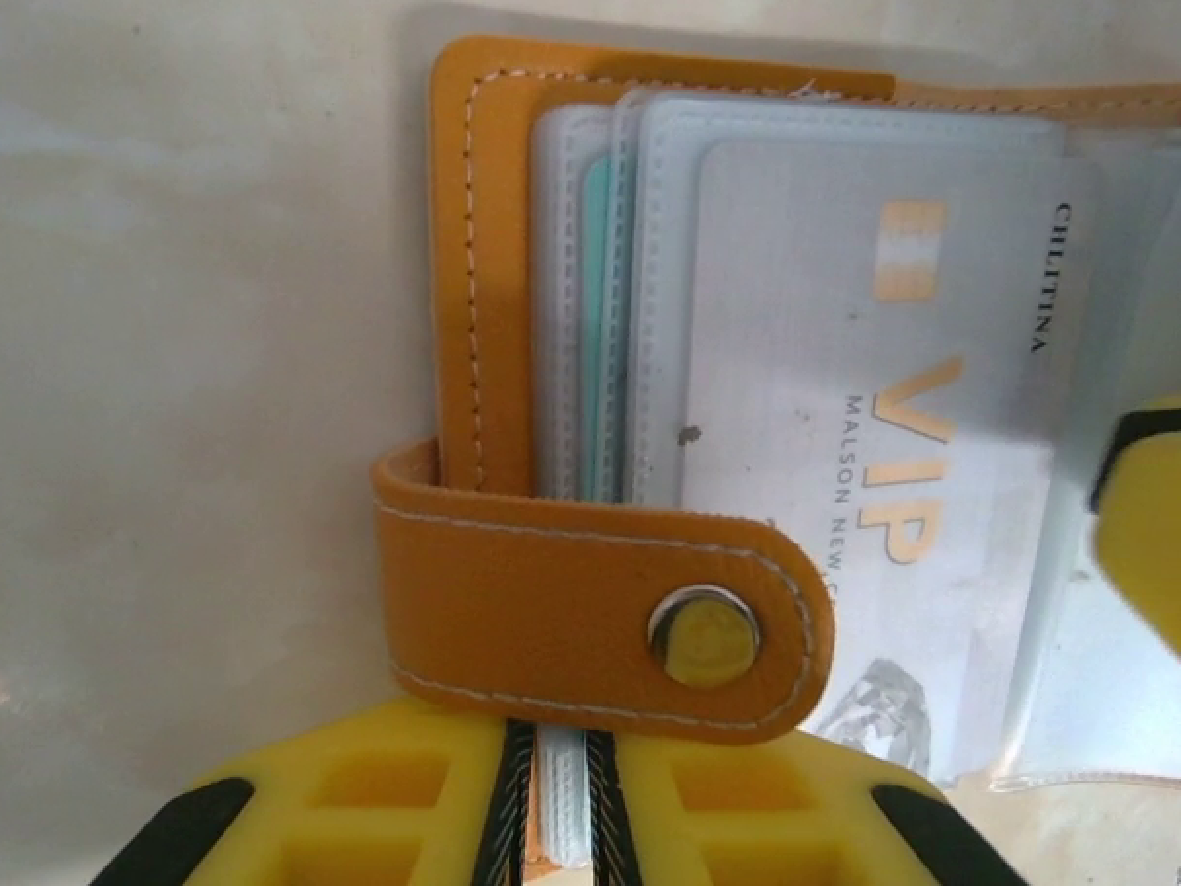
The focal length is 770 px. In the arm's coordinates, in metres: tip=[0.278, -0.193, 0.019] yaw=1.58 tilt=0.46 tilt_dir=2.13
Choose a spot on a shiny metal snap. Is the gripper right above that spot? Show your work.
Shiny metal snap: at (705, 637)
Going straight down, the gripper lands at: (561, 704)
Error right in the picture ≈ 0.002 m
Error up in the picture ≈ 0.021 m
Picture right, in the arm's axes = (cos(yaw), sin(yaw)) = (cos(1.58), sin(1.58)) = (-0.009, 1.000)
Picture up, in the arm's axes = (-sin(yaw), cos(yaw)) = (-1.000, -0.009)
Move = error right × picture right + error up × picture up = 0.002 × (-0.009, 1.000) + 0.021 × (-1.000, -0.009) = (-0.021, 0.002) m
New position = tip + move = (0.278, -0.193) + (-0.021, 0.002) = (0.257, -0.191) m
Length of the move = √((-0.021)² + 0.002²) = 0.021 m
Lined up (within 0.02 m)? 0.021 ≥ 0.02, so no
